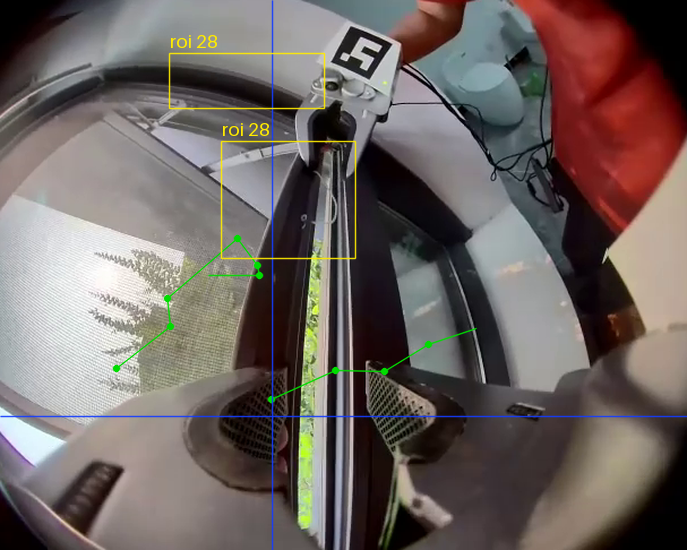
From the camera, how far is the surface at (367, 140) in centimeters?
around 19.9 cm
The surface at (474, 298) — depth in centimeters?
around 60.1 cm
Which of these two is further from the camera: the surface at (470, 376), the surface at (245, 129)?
the surface at (470, 376)
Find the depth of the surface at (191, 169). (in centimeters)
around 34.4 cm
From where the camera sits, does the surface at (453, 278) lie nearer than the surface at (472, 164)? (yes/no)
no
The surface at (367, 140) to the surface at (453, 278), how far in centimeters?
around 70.2 cm
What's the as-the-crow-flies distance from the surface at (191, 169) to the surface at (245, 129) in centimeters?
around 19.9 cm
